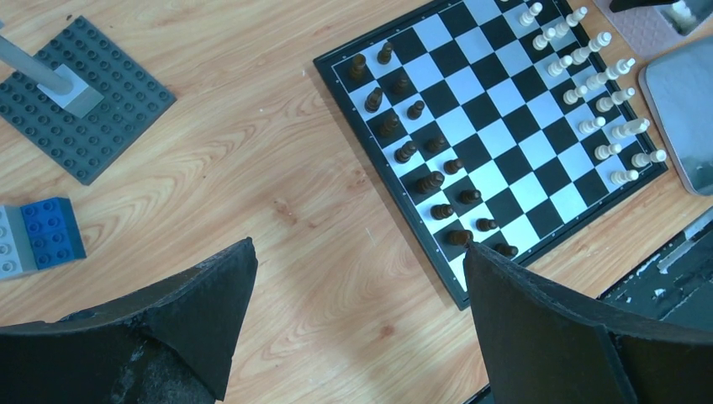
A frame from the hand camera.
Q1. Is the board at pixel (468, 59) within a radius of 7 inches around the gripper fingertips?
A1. no

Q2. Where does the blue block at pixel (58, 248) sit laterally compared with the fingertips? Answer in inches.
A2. left 11.4

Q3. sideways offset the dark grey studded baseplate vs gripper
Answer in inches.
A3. left 11.1

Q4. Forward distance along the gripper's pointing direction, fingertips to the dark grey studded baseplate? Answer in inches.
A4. 7.8

